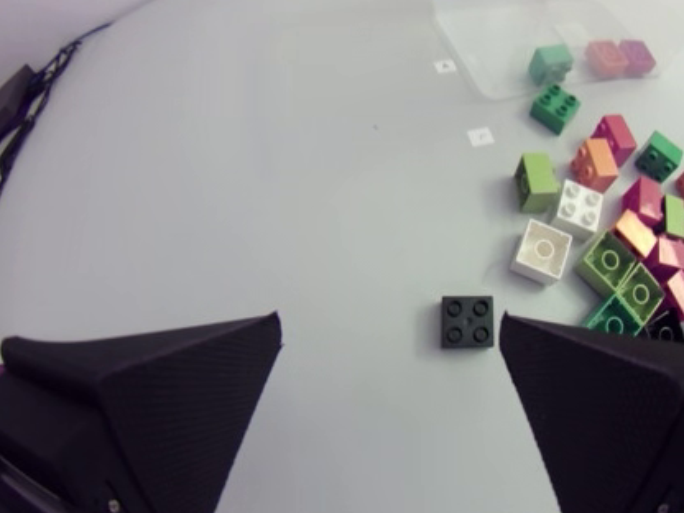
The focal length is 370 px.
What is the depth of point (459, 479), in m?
0.19
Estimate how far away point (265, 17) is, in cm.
37.5
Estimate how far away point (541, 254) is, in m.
0.24
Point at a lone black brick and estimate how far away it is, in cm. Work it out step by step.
Location: (466, 321)
Edges: (466, 296), (466, 347)
Span in the image = 347 - 296 = 51 px
Physical span: about 3.1 cm
Distance = focal length * physical span / span in the image = 370 * 3.1 / 51 = 22.5 cm
